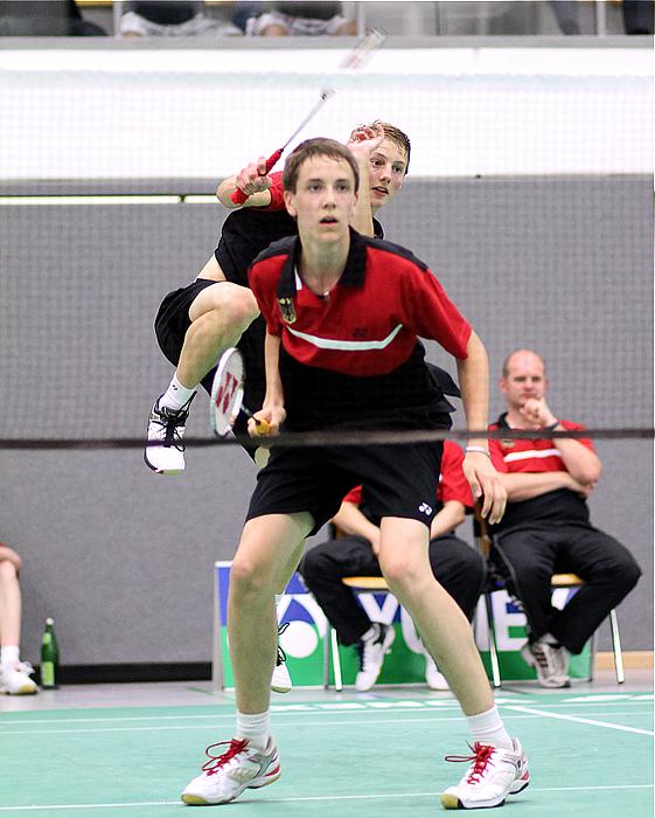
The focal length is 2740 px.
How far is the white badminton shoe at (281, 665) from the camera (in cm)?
1053.9
